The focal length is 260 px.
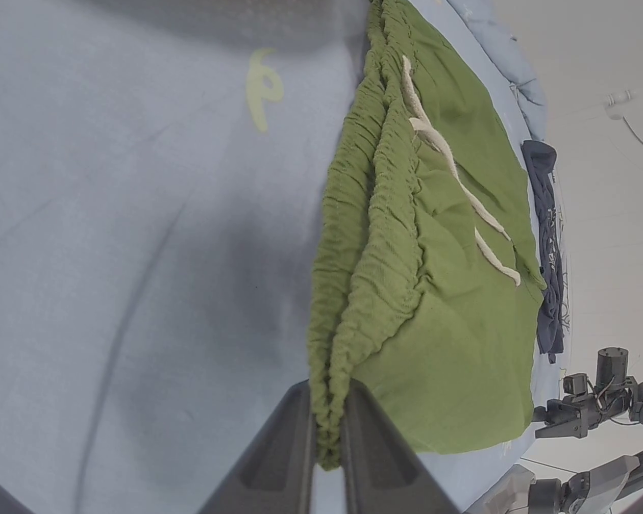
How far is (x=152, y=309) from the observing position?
0.256 feet

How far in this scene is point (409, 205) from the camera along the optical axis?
0.364 ft

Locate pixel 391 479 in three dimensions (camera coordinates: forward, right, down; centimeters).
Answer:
(5.0, 1.6, 5.3)

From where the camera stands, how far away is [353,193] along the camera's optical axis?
11.4 cm

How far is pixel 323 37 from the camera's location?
0.14 m

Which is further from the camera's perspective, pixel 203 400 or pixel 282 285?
pixel 282 285

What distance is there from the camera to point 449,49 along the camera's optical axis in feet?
0.63

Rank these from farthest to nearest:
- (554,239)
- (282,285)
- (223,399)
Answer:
(554,239)
(282,285)
(223,399)

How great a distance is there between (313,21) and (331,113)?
75 mm

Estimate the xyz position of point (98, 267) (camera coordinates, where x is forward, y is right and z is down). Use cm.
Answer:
(6.9, -7.1, 0.4)

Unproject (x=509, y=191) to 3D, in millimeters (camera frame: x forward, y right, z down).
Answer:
(248, 207, -71)

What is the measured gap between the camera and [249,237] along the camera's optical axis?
0.10 metres

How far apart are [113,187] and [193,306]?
4.9cm

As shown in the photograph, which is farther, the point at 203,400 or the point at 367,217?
the point at 367,217

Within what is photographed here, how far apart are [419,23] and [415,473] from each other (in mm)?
305

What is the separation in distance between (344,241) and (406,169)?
49 mm

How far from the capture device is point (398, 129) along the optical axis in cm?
12.5

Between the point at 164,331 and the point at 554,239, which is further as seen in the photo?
the point at 554,239

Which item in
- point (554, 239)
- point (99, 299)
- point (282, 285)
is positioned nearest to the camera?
point (99, 299)

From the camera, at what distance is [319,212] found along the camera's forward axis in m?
0.13

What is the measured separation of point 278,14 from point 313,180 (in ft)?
0.36

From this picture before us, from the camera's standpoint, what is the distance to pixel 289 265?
11.3 cm

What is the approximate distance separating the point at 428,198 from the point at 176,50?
13.7cm
